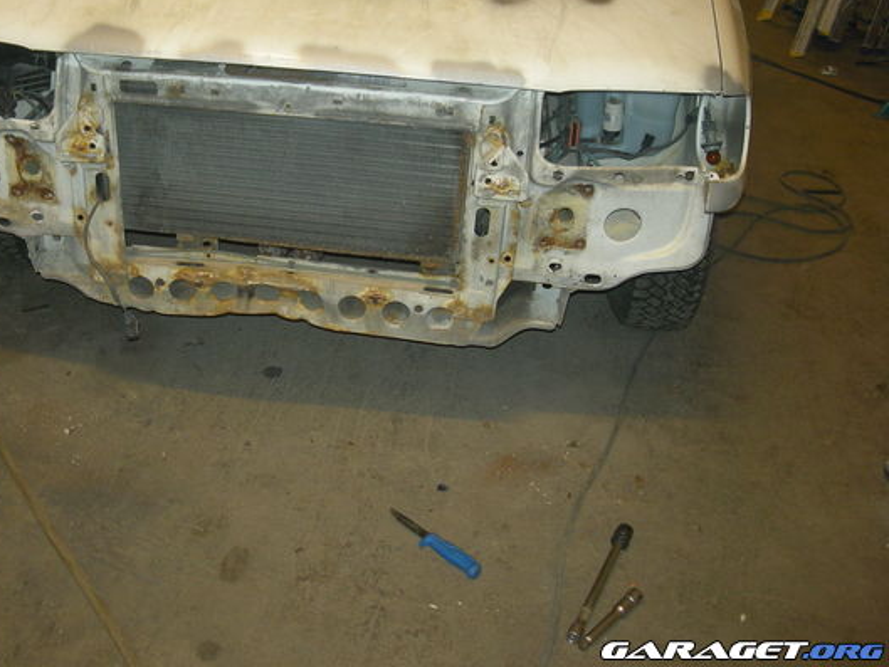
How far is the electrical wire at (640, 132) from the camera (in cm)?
195.2
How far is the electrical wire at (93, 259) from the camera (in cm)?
208.2
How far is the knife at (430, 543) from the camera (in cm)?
185.4
